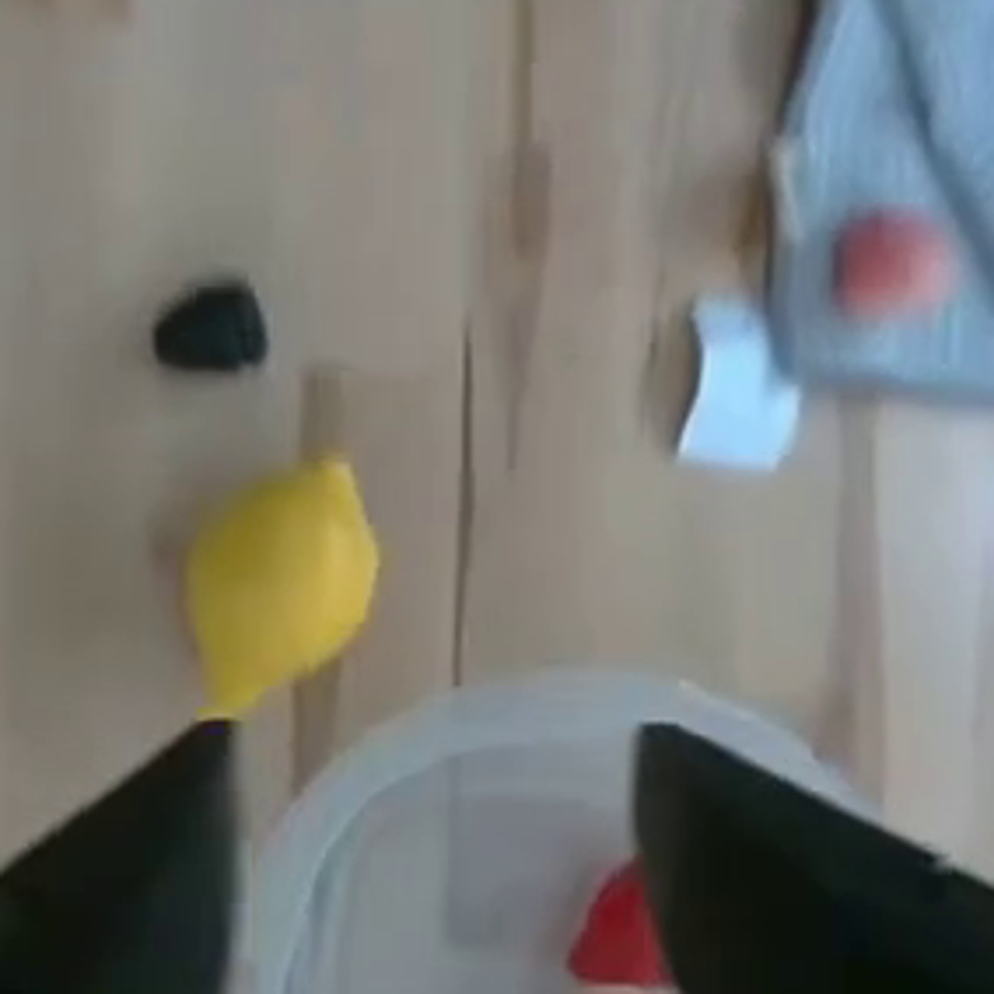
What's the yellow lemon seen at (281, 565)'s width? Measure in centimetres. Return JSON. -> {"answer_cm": 4.6}
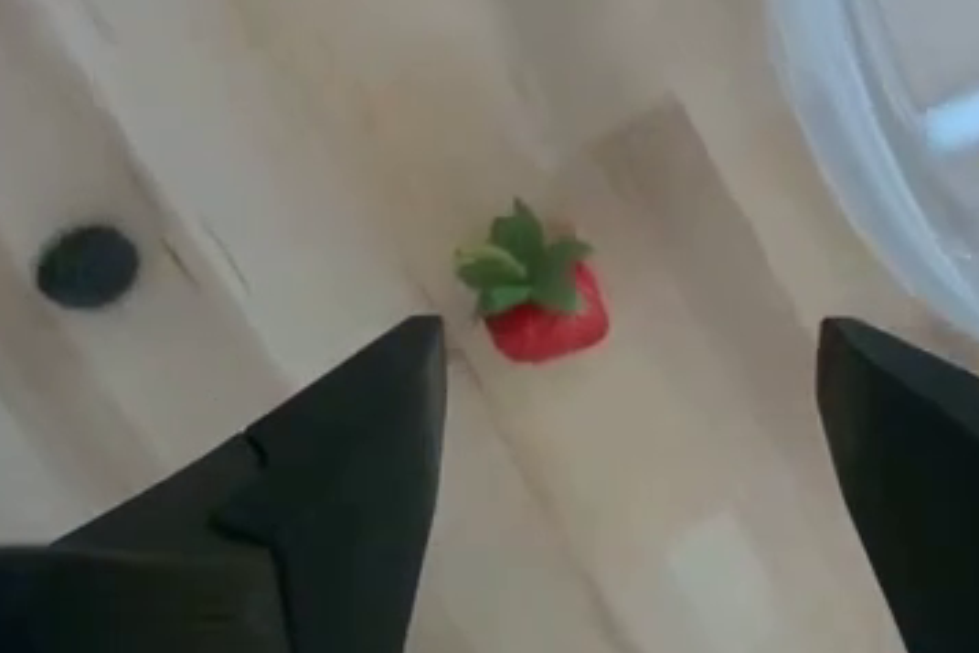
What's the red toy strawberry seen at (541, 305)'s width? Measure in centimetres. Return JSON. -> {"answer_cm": 3.0}
